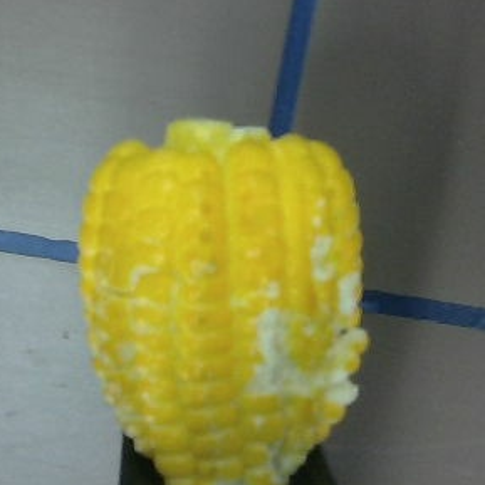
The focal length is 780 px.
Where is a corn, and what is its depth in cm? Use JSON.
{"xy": [222, 242], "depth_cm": 12.5}
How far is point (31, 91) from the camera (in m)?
0.345
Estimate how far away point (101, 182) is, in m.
0.139
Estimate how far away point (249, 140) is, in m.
0.135
